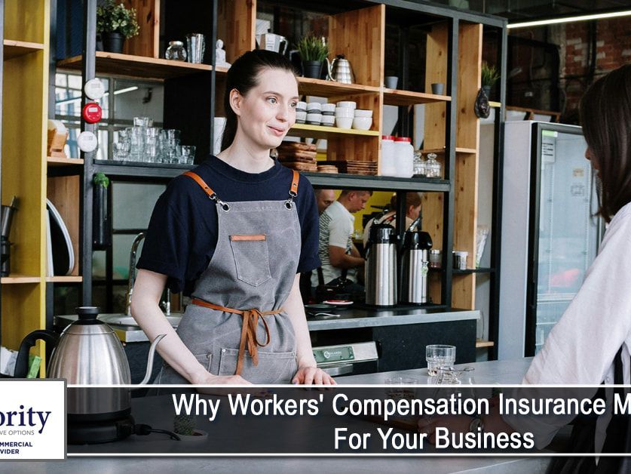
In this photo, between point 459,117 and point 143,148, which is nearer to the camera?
point 143,148

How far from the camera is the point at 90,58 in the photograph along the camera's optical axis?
3.81 m

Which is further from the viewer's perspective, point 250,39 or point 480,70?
point 480,70

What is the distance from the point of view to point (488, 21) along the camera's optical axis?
5330 mm

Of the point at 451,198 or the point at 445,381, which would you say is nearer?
the point at 445,381

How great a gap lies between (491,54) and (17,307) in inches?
353

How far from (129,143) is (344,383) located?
2098 mm

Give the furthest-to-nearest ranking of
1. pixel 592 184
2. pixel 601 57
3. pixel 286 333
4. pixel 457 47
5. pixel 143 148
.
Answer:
pixel 601 57 > pixel 592 184 > pixel 457 47 > pixel 143 148 > pixel 286 333

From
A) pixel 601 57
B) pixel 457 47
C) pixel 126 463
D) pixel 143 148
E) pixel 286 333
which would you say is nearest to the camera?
pixel 126 463

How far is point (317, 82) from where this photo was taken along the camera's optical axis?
451 centimetres

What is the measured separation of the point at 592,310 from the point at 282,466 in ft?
1.89

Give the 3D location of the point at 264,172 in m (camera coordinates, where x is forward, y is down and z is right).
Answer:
(2.27, -0.16, -0.13)

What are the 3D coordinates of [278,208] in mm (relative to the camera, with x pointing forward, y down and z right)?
(2268, -72, -94)

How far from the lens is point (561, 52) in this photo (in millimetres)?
11510

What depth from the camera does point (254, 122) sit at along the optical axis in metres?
2.15

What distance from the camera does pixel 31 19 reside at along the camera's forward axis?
12.7ft

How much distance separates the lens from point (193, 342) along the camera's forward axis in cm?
217

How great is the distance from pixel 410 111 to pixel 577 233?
1498 mm

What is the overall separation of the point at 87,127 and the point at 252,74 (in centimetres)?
186

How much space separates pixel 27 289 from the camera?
3.91 meters

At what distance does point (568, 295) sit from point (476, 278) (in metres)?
0.68

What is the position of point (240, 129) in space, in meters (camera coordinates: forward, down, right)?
(2.22, -0.27, -0.19)

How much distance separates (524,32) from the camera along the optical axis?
11563 mm
